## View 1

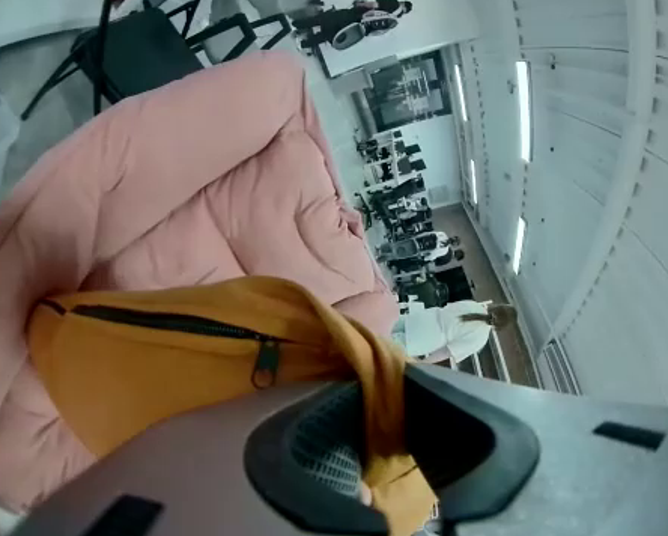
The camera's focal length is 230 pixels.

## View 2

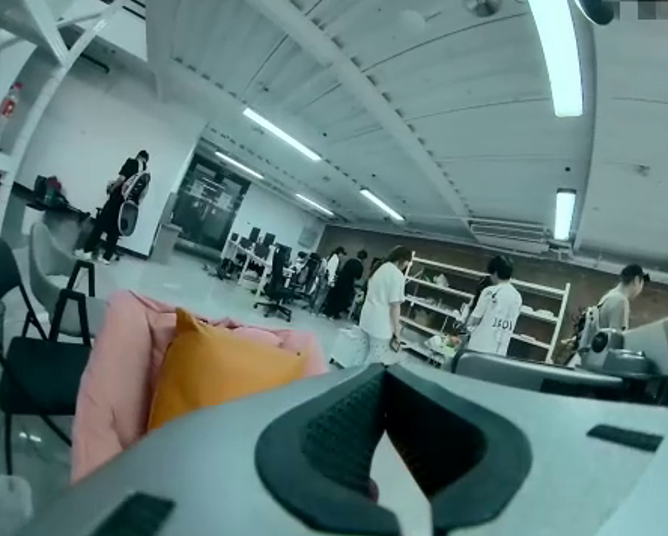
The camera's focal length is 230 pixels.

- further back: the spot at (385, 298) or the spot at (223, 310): spot at (223, 310)
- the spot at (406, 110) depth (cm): 201.6
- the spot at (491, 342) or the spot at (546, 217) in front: spot at (491, 342)
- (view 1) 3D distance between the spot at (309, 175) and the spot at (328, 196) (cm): 5.3
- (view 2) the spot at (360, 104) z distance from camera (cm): 223.1
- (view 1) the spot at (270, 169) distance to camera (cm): 35.5
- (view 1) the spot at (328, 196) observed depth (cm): 40.5
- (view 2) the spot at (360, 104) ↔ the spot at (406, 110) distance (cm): 55.2
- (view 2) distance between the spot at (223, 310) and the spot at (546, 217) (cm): 507.3
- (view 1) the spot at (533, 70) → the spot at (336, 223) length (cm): 345.5
